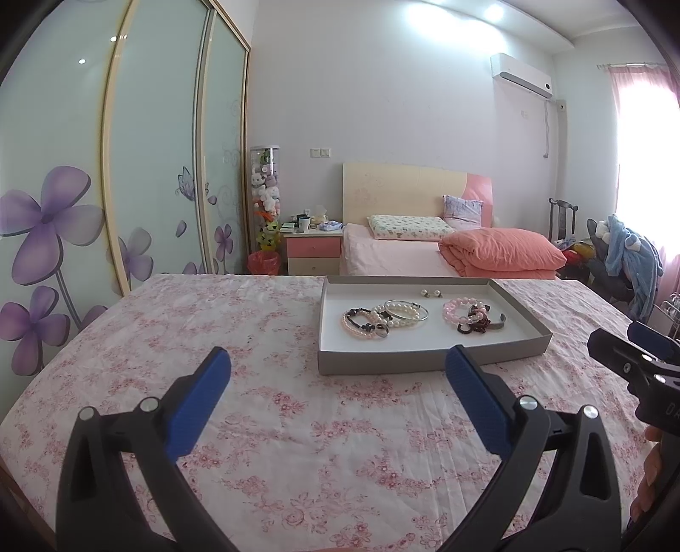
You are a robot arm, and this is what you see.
range the orange duvet at column 501, row 252 to the grey tray at column 407, row 364: 1.19 m
depth to the orange duvet at column 501, row 252: 1.15 m
nearer the camera, the pink nightstand at column 313, row 251 or the grey tray at column 407, row 364: The grey tray
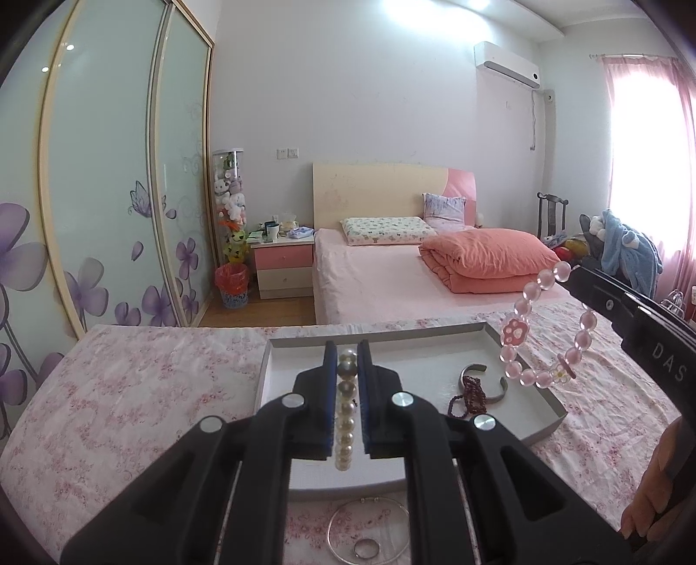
range the spot at pixel column 312, row 304 to the white-floored grey tray at column 278, row 382: 1.66 m
depth to the white-floored grey tray at column 278, row 382: 0.30 m
nearer the camera, the spot at pixel column 389, row 314 or the spot at pixel column 259, row 74: The spot at pixel column 389, row 314
